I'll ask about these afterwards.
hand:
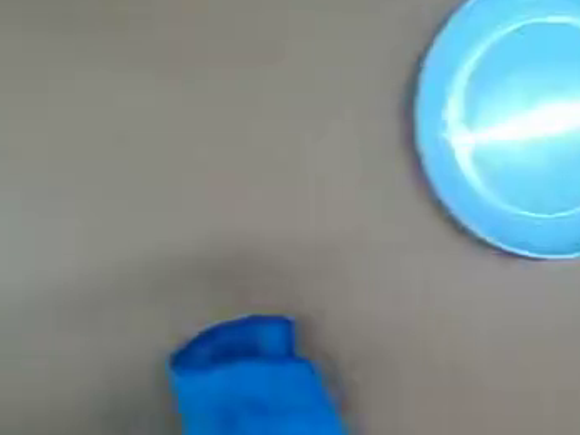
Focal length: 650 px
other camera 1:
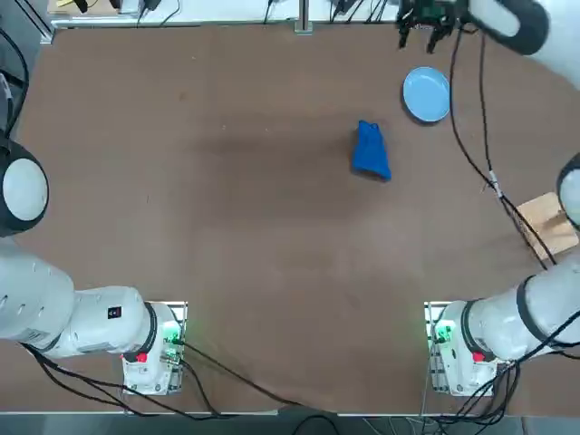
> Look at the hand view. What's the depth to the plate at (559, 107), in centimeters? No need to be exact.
45 cm.
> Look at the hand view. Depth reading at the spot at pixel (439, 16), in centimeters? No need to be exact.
47 cm.
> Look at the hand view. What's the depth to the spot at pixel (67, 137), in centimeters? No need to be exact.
49 cm.
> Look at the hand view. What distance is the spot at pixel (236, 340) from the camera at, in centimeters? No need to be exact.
46 cm.
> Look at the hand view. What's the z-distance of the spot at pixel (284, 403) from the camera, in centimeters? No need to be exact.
44 cm.
